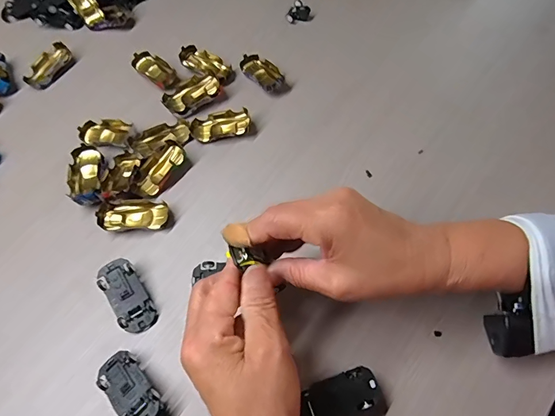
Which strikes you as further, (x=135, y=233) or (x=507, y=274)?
(x=135, y=233)

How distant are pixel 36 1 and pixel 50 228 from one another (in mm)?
341

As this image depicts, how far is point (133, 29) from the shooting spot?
1.769 ft

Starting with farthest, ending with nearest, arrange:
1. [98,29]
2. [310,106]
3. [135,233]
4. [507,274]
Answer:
[98,29] > [310,106] > [135,233] > [507,274]

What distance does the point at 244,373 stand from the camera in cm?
21.9

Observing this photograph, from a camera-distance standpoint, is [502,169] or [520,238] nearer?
[520,238]

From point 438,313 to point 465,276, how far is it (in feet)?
0.246

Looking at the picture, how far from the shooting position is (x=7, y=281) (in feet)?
1.267

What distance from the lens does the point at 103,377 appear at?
31.5 cm

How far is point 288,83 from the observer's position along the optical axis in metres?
0.448

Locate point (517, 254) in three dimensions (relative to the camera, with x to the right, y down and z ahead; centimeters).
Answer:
(15.9, 3.1, 24.2)

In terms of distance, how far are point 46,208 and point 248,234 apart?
0.865 feet

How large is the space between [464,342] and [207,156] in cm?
29.9

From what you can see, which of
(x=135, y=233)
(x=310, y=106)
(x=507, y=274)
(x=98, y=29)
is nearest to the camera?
(x=507, y=274)

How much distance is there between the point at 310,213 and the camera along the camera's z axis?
239 mm

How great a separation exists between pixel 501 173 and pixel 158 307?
40.3 cm

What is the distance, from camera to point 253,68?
466 millimetres

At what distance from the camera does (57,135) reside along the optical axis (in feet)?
1.481

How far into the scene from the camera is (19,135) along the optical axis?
0.467m

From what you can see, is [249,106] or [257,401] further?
[249,106]

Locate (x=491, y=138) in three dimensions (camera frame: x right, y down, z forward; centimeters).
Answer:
(25.1, -8.2, 43.4)

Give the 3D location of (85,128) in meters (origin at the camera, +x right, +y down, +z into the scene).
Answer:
(-0.209, -0.087, 0.447)

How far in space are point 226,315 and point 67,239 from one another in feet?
0.751
